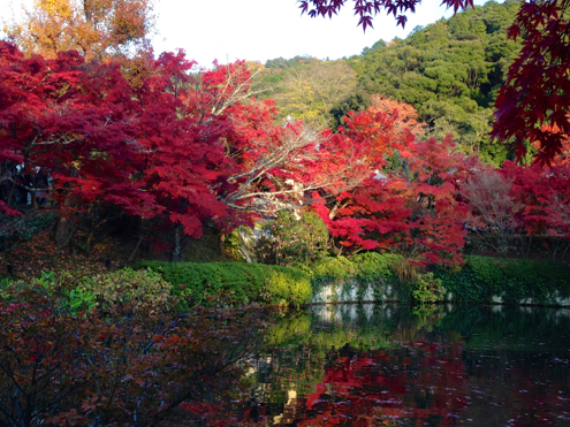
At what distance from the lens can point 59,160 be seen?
33.3ft

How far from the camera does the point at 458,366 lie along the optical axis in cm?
799

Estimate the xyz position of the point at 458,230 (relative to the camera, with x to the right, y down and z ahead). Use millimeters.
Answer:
(5415, 538, 17462)

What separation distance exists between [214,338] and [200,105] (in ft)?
32.9

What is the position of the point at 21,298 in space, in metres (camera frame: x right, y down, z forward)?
(-1.58, 0.51, 3.34)

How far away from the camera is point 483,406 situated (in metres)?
5.82

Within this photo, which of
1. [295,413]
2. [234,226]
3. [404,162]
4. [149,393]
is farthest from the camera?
[404,162]

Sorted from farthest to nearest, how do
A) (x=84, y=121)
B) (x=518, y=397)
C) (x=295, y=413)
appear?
1. (x=84, y=121)
2. (x=518, y=397)
3. (x=295, y=413)

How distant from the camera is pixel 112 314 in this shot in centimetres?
372

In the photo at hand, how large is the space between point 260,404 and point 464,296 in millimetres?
14585

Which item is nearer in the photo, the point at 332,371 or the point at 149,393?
the point at 149,393

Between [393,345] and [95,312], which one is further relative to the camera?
[393,345]

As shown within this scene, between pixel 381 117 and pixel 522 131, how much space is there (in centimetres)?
1369

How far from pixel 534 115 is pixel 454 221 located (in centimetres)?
1426

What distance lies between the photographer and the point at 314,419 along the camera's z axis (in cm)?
510

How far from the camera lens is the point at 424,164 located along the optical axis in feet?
60.1

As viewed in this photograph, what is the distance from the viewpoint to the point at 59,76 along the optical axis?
9.57 m

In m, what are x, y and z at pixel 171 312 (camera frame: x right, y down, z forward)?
(-0.77, 0.67, 3.79)

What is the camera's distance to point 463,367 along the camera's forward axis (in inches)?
312

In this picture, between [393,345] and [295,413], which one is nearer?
[295,413]

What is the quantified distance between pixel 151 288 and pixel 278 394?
4279 millimetres

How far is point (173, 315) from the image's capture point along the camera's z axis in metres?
3.75

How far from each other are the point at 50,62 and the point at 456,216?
502 inches
